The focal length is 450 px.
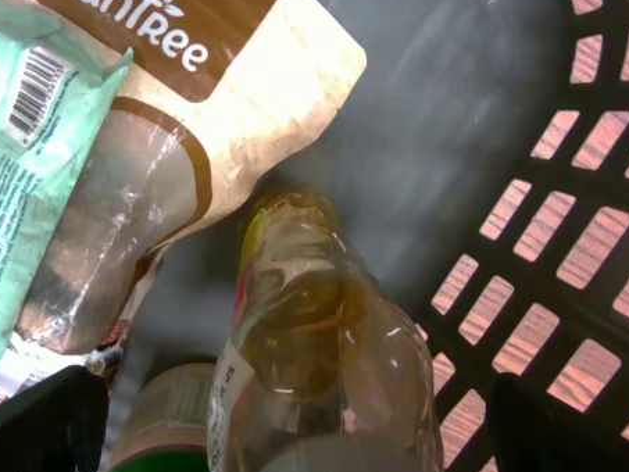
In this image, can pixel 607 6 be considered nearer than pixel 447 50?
Yes

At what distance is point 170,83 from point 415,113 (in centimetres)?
10.3

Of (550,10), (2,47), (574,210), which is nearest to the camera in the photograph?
(2,47)

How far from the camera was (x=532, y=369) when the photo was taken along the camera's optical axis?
0.141 meters

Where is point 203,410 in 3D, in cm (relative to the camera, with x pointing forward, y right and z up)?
(17.4, -4.3, -6.8)

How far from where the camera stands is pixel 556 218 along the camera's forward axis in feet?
0.521

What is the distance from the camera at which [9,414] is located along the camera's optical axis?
68mm

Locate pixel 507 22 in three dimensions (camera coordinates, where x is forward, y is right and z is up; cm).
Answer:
(18.5, 7.8, 8.7)

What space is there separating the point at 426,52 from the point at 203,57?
94 mm

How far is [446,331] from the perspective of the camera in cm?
18.1

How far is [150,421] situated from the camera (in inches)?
6.73

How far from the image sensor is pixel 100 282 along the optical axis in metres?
0.160

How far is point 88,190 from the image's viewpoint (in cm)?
14.8

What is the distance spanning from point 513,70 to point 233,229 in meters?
0.136

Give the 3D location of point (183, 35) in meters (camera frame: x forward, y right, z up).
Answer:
(0.146, -0.043, 0.066)

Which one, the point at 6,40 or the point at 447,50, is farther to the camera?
the point at 447,50

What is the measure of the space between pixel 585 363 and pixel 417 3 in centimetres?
14.4

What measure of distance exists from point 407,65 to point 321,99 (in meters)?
0.042

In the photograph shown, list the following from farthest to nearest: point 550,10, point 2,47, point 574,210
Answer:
point 550,10
point 574,210
point 2,47

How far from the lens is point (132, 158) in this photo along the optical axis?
147 mm

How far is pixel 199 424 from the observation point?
6.50 inches

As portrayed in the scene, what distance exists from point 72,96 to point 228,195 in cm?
6.4

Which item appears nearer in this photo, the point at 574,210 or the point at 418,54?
the point at 574,210
